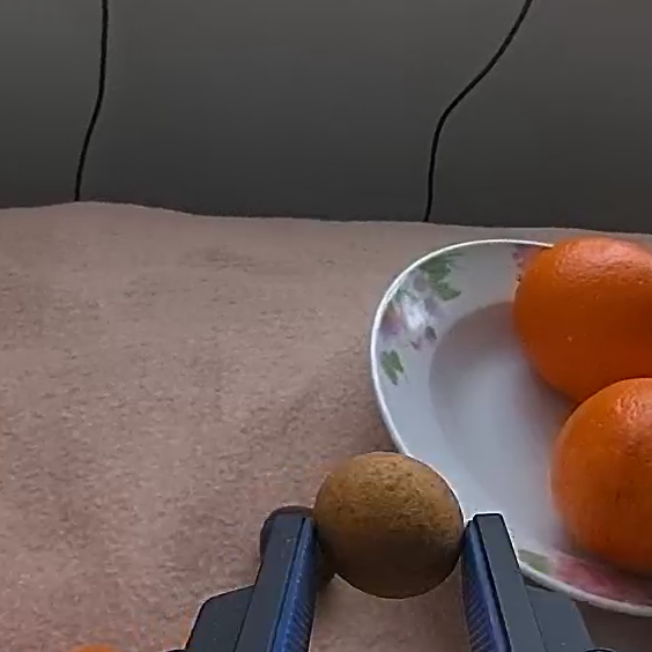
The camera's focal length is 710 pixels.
**In a selfie-style mirrored version of this photo, is the plate located at column 464, row 405 on the left side?**
Yes

**Compared with panning left, does panning the camera right carry more or less chance of the plate located at column 464, row 405 blocking the middle of the view?**
More

